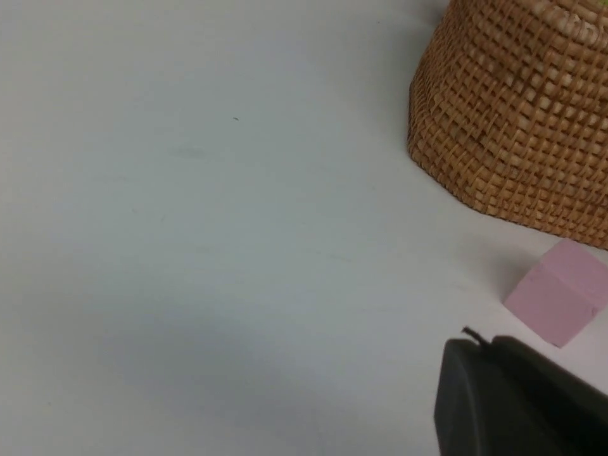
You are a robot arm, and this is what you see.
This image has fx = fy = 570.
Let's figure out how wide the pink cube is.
About 4.9 centimeters
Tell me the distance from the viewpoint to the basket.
About 31.6 centimeters
